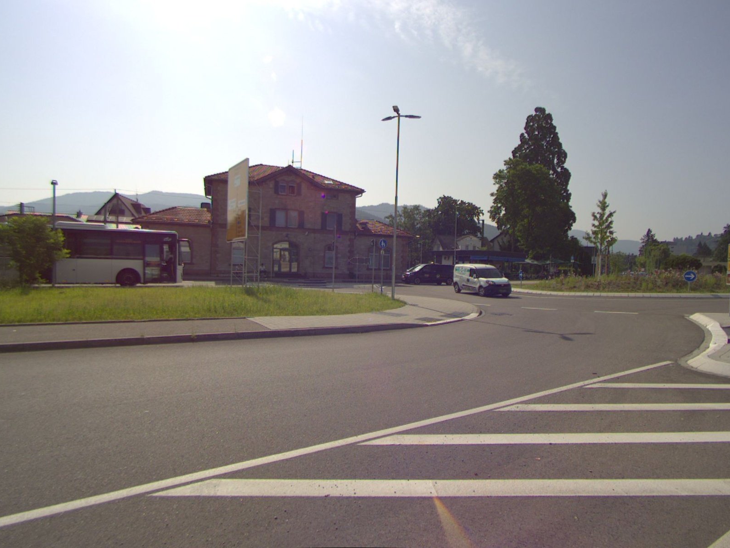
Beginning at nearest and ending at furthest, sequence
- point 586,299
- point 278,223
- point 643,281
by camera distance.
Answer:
point 586,299, point 643,281, point 278,223

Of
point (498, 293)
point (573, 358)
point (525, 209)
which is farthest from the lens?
point (525, 209)

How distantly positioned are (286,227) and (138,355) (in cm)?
3650

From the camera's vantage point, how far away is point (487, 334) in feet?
36.4

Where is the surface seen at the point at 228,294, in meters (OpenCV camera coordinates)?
(-4.84, 0.71, 15.86)

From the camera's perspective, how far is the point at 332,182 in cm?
4469

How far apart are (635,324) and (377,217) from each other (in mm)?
37712

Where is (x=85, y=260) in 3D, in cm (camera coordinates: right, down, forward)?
(-1394, -66, 2206)

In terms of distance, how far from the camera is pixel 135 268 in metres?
23.1

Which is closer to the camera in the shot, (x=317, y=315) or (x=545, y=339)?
(x=545, y=339)

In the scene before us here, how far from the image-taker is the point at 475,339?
10139 millimetres

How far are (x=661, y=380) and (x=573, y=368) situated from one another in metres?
1.17

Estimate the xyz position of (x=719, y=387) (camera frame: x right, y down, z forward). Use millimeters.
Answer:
(4651, 1434, 5991)

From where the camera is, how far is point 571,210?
7997 cm

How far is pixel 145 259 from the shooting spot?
2323 centimetres

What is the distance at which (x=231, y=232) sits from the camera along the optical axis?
70.8ft

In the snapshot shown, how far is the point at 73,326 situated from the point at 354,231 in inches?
1470

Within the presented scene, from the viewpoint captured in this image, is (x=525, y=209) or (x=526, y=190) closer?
(x=526, y=190)

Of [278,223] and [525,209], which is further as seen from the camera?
[525,209]

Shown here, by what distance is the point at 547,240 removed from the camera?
67.7m

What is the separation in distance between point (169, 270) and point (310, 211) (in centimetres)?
2102

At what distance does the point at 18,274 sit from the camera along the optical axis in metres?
18.2

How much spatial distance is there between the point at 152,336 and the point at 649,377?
9.04 meters
